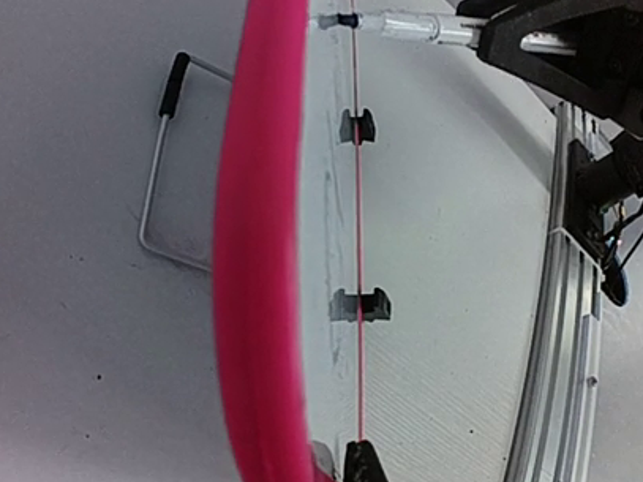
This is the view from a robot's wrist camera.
As far as I can tell, point (147, 481) is 24.8 cm from the camera.
From the camera's viewpoint, the farther of point (18, 98) and point (165, 21) is point (165, 21).
Seen from the camera, of point (457, 165) and point (154, 365) the further one is point (457, 165).
The distance between the lens and point (351, 357) is 35.4 cm.
Point (454, 343) is at a depth of 41.4 cm.
Going straight from point (18, 98) to point (147, 481) covers 23.1 cm.
